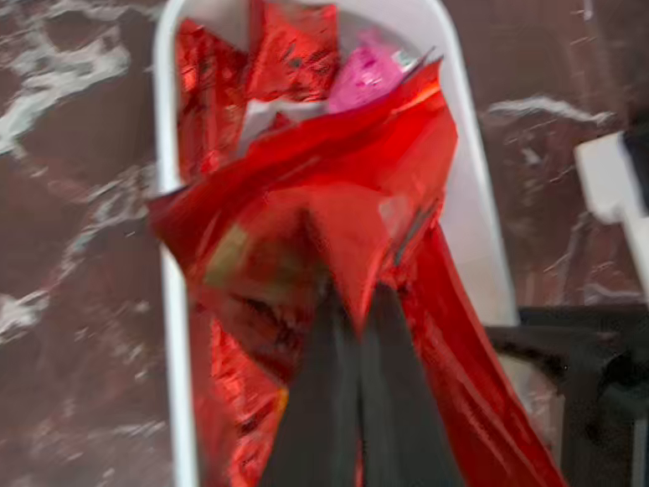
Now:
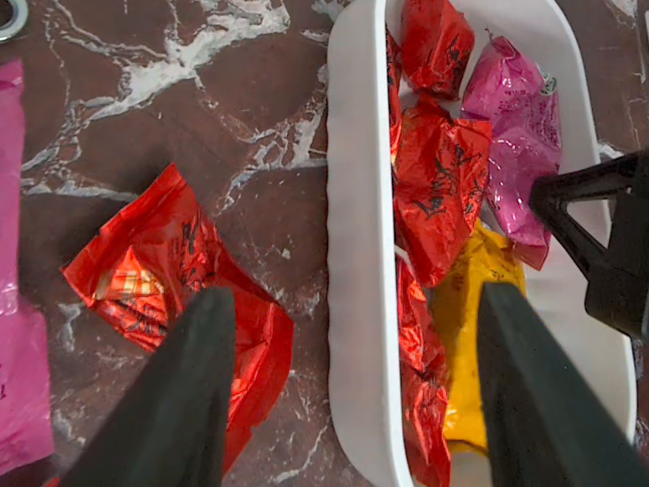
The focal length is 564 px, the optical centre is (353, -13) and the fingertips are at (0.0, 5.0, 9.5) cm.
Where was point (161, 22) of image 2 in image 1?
out of view
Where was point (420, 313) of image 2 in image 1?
[238, 363]
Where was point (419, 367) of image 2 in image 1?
[242, 419]
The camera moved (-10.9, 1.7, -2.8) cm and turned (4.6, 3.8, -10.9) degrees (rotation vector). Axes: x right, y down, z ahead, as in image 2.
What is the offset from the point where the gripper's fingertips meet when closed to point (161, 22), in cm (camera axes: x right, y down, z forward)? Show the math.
Same point in image 1: out of view, so can't triangulate
Estimated depth ≈ 27.0 cm
Right of the camera = (x − centre x) × depth ÷ focal length = (161 − 353) × 27.0 ÷ 564 = -9.2 cm
Down from the camera = (y − centre y) × depth ÷ focal length = (22 − (-13)) × 27.0 ÷ 564 = 1.7 cm
From the fingertips = (right, down, depth) − fingertips = (-9.2, 1.7, 27.0) − (0.0, 5.0, 9.5) = (-9.2, -3.3, 17.5) cm
Would the fingertips close on that exact spot? no
